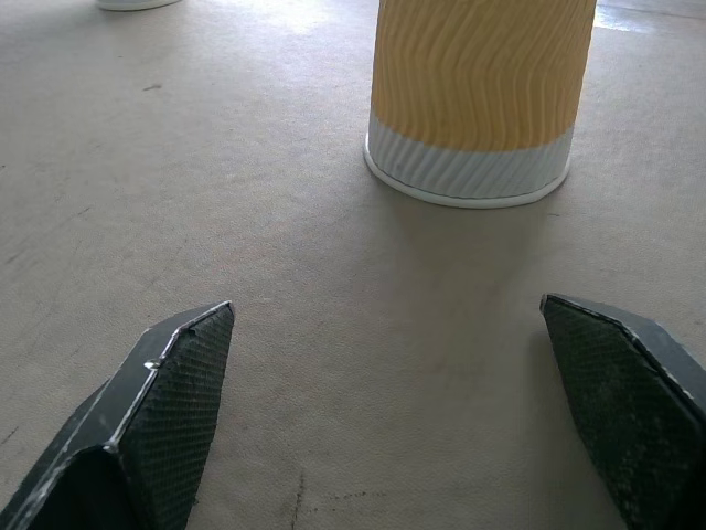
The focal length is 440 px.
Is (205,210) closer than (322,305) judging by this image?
No

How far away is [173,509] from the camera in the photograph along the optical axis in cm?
6.9

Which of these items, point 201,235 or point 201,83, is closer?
point 201,235

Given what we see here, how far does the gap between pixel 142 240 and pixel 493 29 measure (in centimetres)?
11.3

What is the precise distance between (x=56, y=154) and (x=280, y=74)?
103 mm

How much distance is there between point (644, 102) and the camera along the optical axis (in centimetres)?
18.1

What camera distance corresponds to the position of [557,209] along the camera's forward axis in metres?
0.14

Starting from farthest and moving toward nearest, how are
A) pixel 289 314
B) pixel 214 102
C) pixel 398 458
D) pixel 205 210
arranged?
1. pixel 214 102
2. pixel 205 210
3. pixel 289 314
4. pixel 398 458

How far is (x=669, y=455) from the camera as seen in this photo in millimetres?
61

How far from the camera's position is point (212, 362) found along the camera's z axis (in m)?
0.08

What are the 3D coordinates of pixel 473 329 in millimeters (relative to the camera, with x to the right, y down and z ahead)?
(31, 15, 106)

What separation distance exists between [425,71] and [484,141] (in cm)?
2.6

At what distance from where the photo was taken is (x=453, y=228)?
13.2cm

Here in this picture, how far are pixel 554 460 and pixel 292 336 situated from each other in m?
0.06

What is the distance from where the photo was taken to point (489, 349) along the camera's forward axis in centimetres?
10.2

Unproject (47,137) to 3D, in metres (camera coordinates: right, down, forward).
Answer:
(-0.124, -0.053, 0.179)

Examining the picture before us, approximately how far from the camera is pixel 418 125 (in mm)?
126

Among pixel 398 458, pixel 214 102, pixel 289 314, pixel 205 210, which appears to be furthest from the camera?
pixel 214 102

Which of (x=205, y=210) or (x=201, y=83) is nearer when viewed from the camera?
(x=205, y=210)

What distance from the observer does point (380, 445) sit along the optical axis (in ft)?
0.29

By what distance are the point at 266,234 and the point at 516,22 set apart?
86mm

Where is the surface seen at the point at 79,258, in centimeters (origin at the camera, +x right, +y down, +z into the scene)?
(-7.9, -0.2, 12.9)

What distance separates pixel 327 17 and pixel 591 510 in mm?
272
